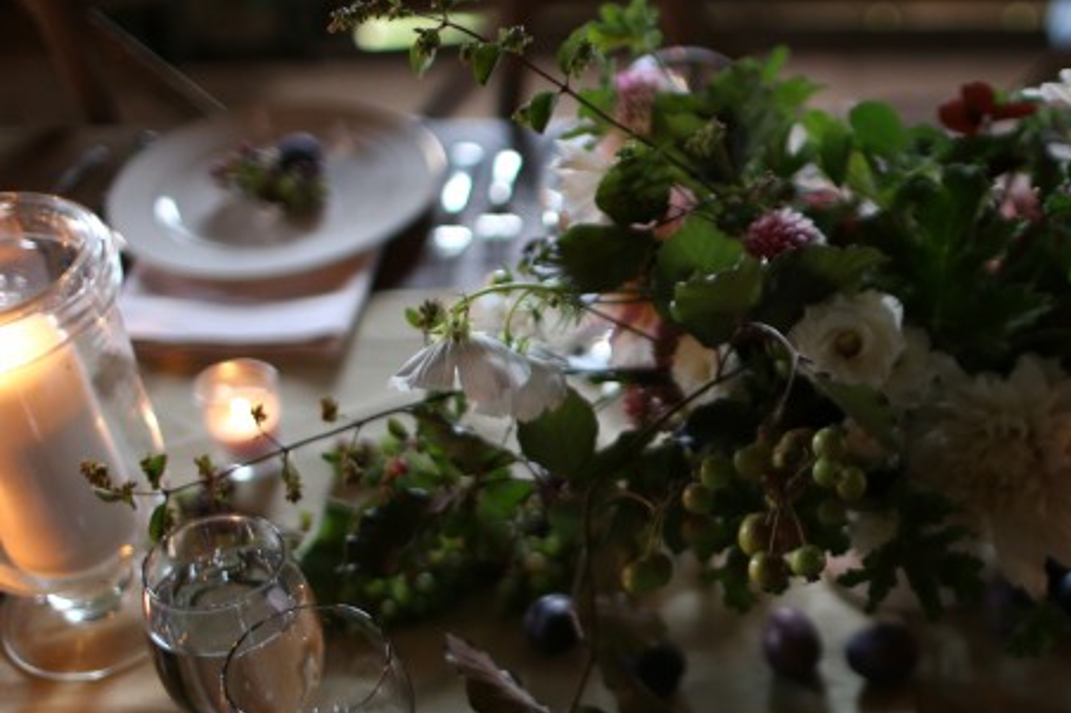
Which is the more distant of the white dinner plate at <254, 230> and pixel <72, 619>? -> Comparing how far the white dinner plate at <254, 230> and pixel <72, 619> are from the camera, the farther is the white dinner plate at <254, 230>.
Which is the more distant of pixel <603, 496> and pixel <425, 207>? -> Comparing how far pixel <603, 496> and pixel <425, 207> are from the camera, the farther is pixel <425, 207>.
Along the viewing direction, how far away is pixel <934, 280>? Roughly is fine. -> The distance between the camera and pixel <934, 280> comes out to 4 ft.
